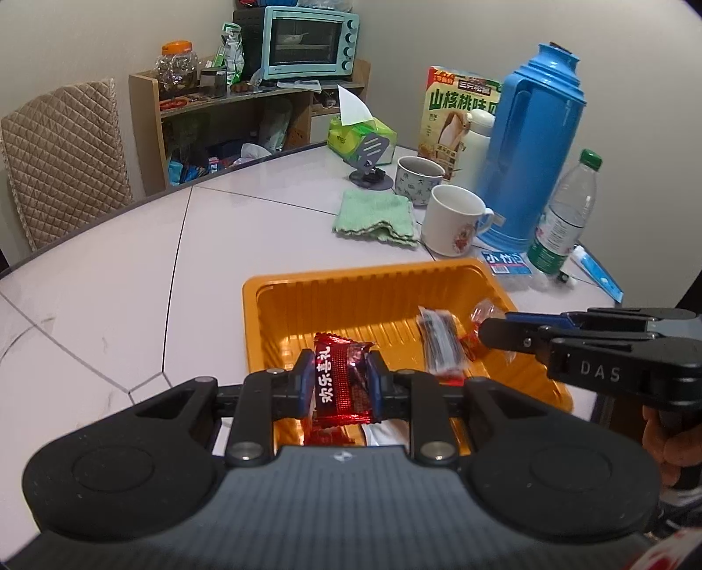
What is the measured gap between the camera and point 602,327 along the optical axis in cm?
15.4

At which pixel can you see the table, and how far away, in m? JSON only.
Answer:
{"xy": [109, 280], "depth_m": 0.356}

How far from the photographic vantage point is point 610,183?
72.0 cm

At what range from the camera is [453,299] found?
0.377m

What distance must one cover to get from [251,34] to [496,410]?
1301 millimetres

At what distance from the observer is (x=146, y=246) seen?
413 millimetres

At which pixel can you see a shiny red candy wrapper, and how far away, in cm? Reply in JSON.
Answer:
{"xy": [340, 386], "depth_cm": 14.5}

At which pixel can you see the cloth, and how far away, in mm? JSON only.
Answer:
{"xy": [375, 215], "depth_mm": 485}

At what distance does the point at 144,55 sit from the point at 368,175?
1.027 m

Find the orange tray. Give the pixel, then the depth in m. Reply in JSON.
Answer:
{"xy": [281, 302], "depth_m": 0.311}

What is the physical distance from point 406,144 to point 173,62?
3.129ft

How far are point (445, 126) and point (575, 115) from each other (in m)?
0.289

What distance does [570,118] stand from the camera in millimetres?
349

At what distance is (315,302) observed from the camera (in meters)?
0.321

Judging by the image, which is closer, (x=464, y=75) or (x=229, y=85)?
(x=464, y=75)

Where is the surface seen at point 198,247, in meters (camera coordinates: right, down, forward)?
(-0.201, -0.041, 0.424)

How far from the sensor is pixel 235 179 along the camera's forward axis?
0.576 m

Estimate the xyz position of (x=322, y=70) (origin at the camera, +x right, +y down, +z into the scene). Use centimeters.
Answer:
(-8.3, -83.5, 112.9)

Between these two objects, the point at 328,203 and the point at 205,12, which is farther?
the point at 205,12

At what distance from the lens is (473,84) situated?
20.60 inches

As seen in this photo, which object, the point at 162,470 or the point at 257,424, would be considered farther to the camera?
the point at 257,424
